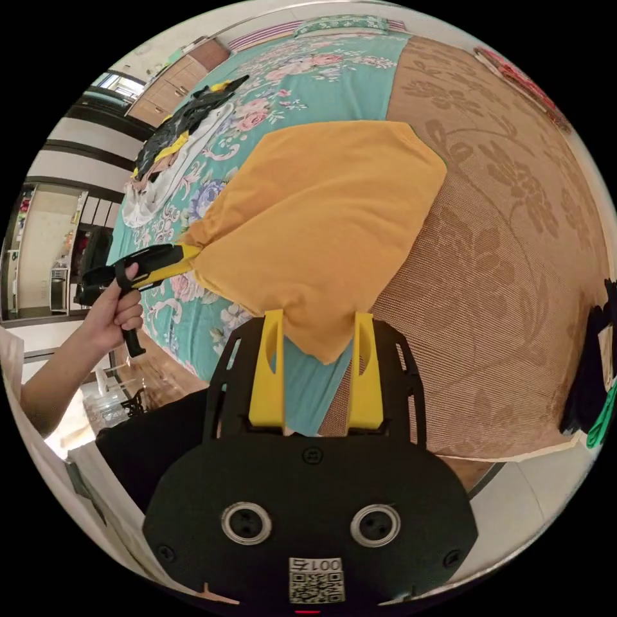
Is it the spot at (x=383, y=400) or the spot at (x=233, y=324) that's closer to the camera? Going with the spot at (x=383, y=400).
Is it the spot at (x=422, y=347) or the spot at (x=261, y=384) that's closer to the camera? Going with the spot at (x=261, y=384).
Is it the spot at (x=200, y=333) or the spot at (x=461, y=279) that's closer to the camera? Going with the spot at (x=461, y=279).
